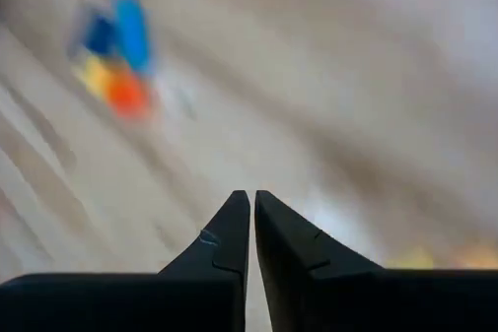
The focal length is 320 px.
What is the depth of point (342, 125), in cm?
25.3
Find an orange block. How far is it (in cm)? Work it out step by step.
Pixel: (127, 97)
Edge pixels: (128, 69), (128, 116)
Size in pixels = 116 − 69 = 47 px
Physical size ≈ 5.1 cm
Depth = focal length × physical size ÷ size in pixels = 320 × 5.1 ÷ 47 = 34.7 cm
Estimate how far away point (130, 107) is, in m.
0.323
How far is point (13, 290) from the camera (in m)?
0.035
